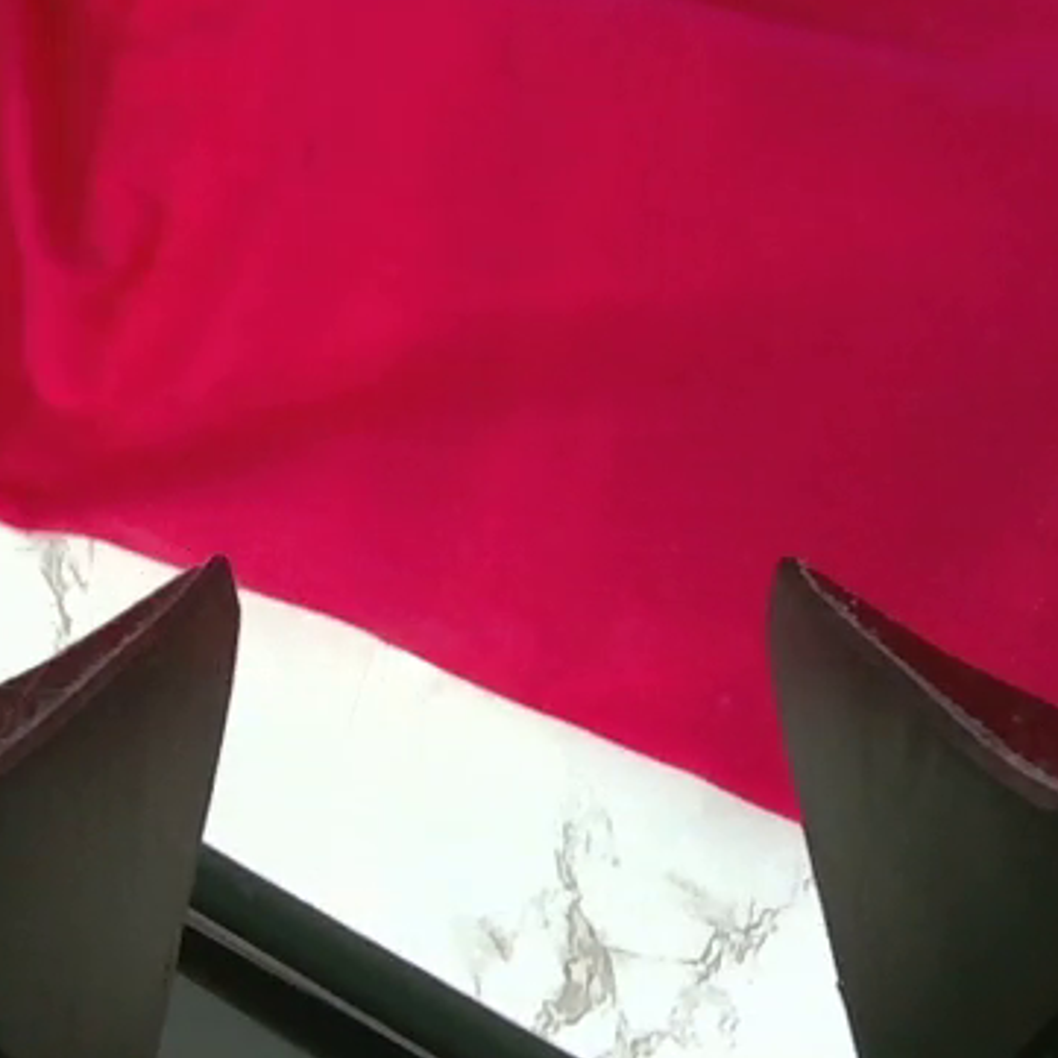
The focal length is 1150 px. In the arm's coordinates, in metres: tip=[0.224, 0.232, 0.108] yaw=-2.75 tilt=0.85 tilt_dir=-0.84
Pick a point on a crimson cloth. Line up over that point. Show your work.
Crimson cloth: at (514, 221)
Spot straight below the gripper: (658, 504)
Offset right in the image ≈ -0.030 m
Offset up in the image ≈ 0.058 m
Image right, in the arm's axes = (cos(yaw), sin(yaw)) = (cos(-2.75), sin(-2.75)) = (-0.924, -0.382)
Image up, in the arm's axes = (-sin(yaw), cos(yaw)) = (0.382, -0.924)
Move = offset right × image right + offset up × image up = -0.030 × (-0.924, -0.382) + 0.058 × (0.382, -0.924) = (0.050, -0.042) m
Target = tip + move = (0.224, 0.232) + (0.050, -0.042) = (0.274, 0.190) m
Length of the move = √(0.050² + (-0.042)²) = 0.065 m
Lined up before the move (within 0.02 m)? 0.065 ≥ 0.02, so no
